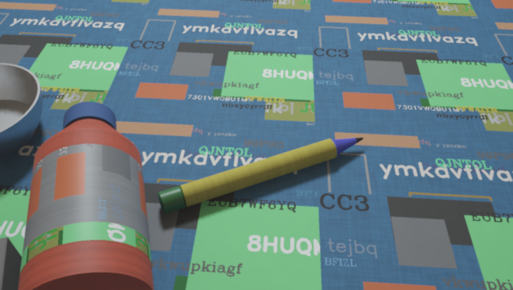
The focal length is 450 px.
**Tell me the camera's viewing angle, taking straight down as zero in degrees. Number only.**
44

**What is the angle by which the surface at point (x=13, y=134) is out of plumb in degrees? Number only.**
11

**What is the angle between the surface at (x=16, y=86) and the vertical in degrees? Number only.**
24

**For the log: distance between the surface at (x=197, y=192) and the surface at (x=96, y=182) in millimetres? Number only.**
65

